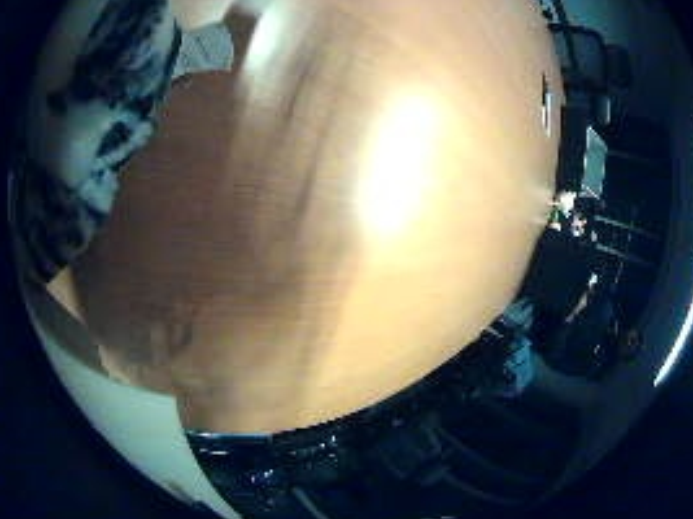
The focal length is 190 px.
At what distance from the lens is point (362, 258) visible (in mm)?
135

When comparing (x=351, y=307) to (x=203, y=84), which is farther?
(x=351, y=307)

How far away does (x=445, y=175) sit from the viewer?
0.454 feet

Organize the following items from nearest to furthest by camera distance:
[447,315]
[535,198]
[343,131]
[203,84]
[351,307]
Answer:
[203,84] < [343,131] < [351,307] < [447,315] < [535,198]

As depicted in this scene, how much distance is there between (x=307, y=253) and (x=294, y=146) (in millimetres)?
59

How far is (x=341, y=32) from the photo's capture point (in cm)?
5.3

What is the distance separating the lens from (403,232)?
0.14 meters

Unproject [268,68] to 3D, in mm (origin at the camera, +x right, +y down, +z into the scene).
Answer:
(-38, -80, 54)

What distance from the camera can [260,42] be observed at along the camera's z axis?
0.04 meters

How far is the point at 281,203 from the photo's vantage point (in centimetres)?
9.2

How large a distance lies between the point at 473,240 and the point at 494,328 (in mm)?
2246

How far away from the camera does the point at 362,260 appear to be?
0.14 meters

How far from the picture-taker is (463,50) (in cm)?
8.3

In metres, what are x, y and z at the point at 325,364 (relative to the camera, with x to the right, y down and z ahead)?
(-0.020, 0.100, 0.180)

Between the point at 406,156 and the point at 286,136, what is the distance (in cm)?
8.0

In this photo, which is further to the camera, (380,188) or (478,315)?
(478,315)

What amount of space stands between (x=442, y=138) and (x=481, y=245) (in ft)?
0.61
